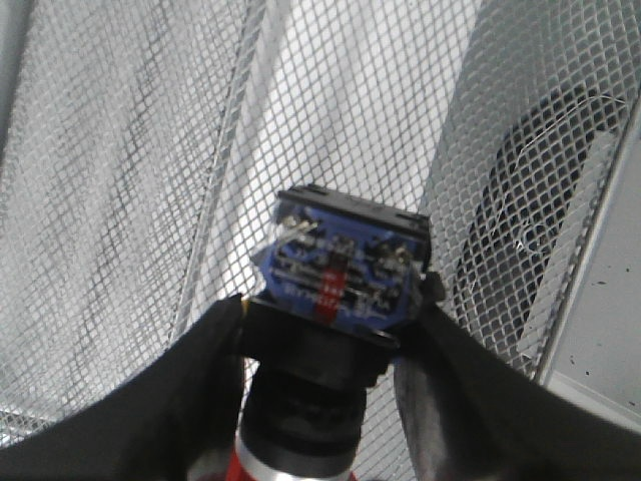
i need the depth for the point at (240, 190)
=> 24.6cm
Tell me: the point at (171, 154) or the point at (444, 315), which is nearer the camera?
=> the point at (444, 315)
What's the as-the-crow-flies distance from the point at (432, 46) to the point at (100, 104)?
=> 16.1cm
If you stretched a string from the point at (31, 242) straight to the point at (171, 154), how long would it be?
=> 8.3cm
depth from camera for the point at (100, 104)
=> 23.7cm
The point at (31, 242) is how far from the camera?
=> 24.8cm
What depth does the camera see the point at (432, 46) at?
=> 23.4cm
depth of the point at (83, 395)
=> 26.3cm
